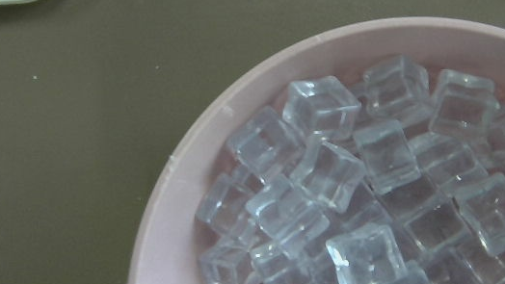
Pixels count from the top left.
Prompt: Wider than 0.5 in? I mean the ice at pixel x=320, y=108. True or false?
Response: true

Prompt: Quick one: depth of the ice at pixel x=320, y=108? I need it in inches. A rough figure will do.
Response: The ice at pixel x=320, y=108 sits about 7 in away.

